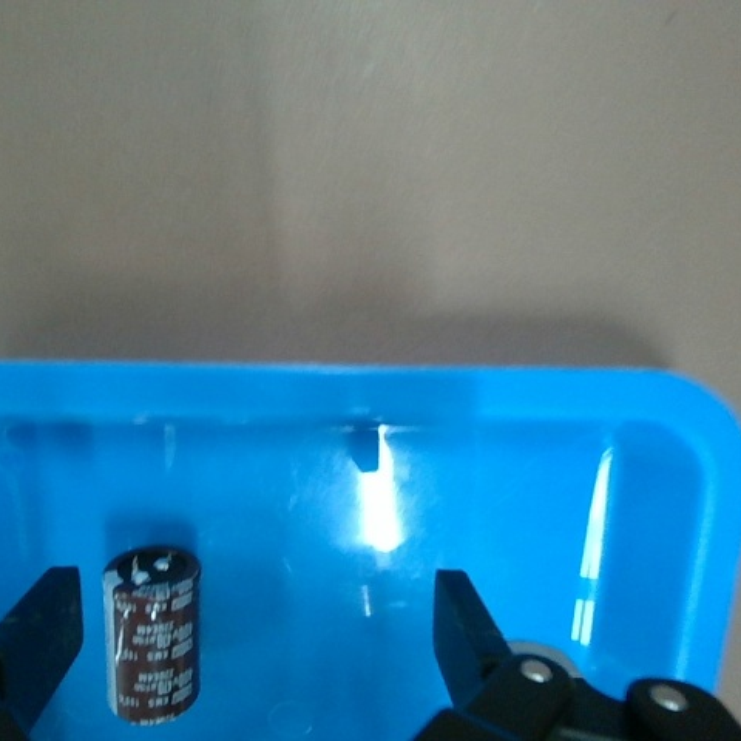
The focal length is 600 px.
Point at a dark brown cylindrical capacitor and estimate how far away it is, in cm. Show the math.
Position in the image: (152, 582)
Edge pixels: (107, 636), (198, 636)
Span in pixels = 198 − 107 = 91 px
True span ≈ 2.7 cm
Distance from the camera = focal length × true span ÷ span in pixels = 600 × 2.7 ÷ 91 = 17.8 cm
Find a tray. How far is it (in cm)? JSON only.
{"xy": [587, 493], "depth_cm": 20.2}
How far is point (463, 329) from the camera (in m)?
0.191
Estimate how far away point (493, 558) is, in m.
0.206
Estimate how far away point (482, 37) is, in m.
0.174
